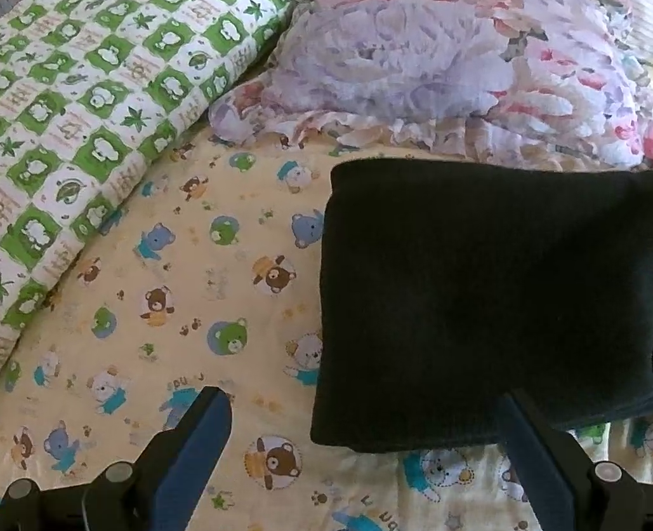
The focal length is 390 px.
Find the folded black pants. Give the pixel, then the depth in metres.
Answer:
(504, 303), 0.154 metres

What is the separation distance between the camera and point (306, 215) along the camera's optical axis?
0.922 ft

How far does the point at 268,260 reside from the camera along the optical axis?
0.26 meters

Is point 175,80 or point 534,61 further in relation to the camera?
point 175,80

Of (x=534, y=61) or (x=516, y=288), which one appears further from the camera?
(x=534, y=61)

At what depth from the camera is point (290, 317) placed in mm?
236

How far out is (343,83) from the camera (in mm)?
329

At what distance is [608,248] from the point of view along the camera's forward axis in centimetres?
15.2

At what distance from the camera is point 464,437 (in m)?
0.14

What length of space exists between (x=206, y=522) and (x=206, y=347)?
105 mm

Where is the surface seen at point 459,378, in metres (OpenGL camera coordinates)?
(0.053, -0.045, -0.146)

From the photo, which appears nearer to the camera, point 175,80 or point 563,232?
point 563,232

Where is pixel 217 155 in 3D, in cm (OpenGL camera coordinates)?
(-10.0, 10.0, -34.0)

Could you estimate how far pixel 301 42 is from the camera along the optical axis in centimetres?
34.6

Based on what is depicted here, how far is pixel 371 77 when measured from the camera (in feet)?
1.05

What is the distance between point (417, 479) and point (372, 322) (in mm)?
84

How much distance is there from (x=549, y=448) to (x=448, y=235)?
113 mm

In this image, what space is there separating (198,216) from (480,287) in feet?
0.73
